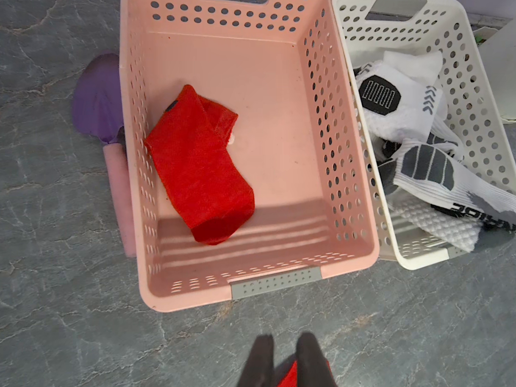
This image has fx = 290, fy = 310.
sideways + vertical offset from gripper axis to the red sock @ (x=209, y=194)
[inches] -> 2.9 in to the left; 2.0 in down.
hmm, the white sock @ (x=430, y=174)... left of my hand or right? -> Right.
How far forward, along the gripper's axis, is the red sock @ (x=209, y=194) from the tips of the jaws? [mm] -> 204 mm.
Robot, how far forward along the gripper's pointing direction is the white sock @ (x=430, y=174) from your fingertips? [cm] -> 21.3 cm.
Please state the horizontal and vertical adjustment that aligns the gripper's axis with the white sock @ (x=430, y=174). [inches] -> 6.3 in to the right; 1.4 in down.
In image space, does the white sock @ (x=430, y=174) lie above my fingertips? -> Yes.
